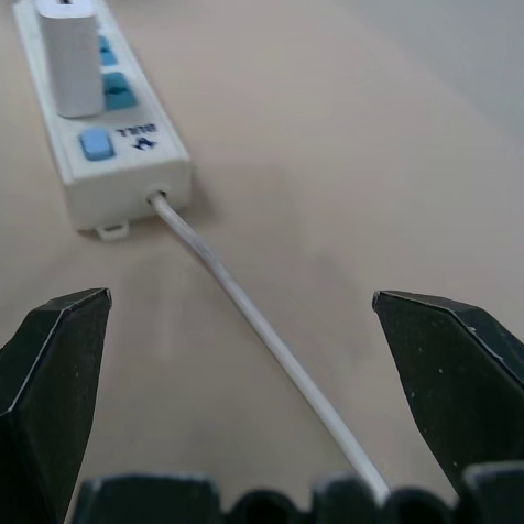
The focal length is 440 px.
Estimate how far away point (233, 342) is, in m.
0.177
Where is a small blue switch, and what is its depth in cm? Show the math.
Pixel: (94, 143)
Opposite edges: (81, 149), (110, 139)
Span in the image = √((110 − 81)² + (149 − 139)²) = 31 px
Actual span ≈ 1.3 cm
Depth = focal length × actual span / span in the image = 440 × 1.3 / 31 = 18.5 cm
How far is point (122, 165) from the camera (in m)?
0.188
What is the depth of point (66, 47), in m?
0.179
